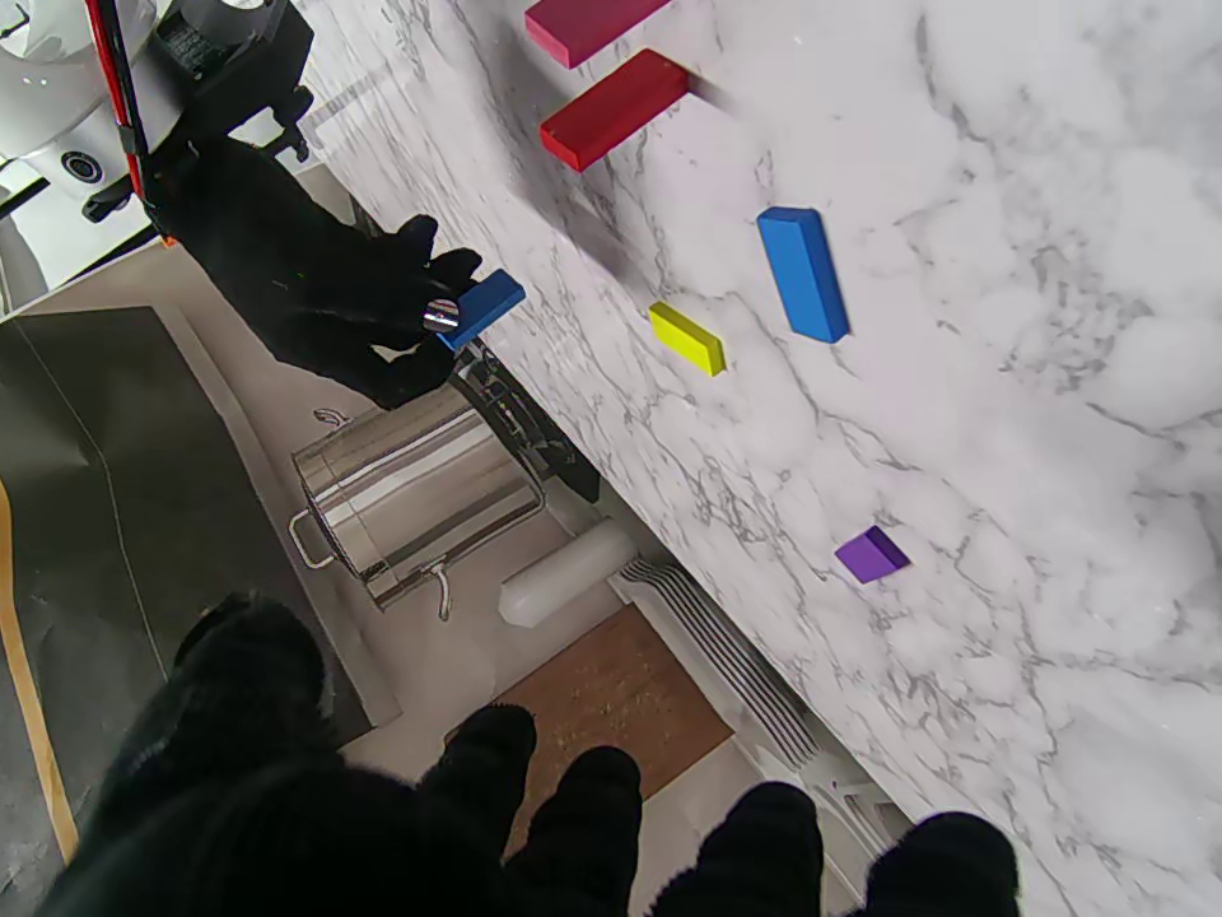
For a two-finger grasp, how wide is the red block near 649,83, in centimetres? 2.0
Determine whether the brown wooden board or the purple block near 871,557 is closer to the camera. purple block
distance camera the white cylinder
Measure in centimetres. 76.1
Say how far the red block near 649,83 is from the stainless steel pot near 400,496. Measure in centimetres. 68.7
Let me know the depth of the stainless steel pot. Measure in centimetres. 85.5
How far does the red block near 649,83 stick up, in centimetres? 4.2
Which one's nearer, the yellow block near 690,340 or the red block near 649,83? red block
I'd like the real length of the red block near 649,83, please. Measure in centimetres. 4.6
